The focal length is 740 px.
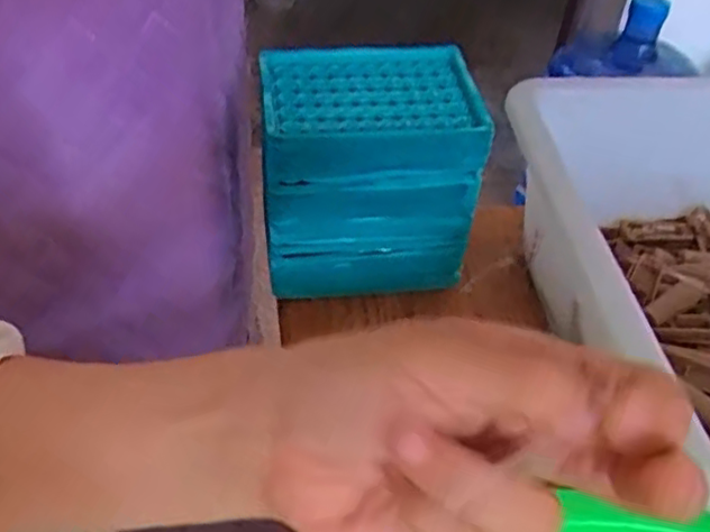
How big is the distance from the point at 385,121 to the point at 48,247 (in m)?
0.224

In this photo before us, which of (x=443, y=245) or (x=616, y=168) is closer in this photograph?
(x=443, y=245)

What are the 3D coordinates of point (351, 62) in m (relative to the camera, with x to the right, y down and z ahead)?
(-0.003, -0.129, 0.472)

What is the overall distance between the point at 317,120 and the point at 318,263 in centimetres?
10.1

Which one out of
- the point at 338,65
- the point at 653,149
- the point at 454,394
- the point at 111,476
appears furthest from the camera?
the point at 653,149

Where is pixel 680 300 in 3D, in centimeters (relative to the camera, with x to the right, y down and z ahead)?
(20.7, 2.2, 48.2)

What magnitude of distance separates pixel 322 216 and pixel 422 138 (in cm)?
7.7

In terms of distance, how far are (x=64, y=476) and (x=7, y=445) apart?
0.038 metres

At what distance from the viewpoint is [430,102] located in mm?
448

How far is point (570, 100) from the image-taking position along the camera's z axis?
0.529 m

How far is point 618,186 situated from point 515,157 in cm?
21.1

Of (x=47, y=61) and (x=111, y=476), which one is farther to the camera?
(x=47, y=61)

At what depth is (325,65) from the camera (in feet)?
1.546

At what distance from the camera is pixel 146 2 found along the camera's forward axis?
389mm

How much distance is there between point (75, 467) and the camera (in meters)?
0.244

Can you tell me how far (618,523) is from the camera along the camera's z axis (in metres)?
0.283

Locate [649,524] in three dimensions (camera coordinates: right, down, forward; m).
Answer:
(0.110, 0.097, 0.283)

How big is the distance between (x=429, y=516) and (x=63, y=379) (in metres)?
0.173

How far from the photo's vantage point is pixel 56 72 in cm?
39.9

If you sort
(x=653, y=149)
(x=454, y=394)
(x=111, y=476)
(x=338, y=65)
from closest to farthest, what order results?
(x=454, y=394) → (x=111, y=476) → (x=338, y=65) → (x=653, y=149)

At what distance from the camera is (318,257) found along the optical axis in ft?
1.588

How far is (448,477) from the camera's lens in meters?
0.172
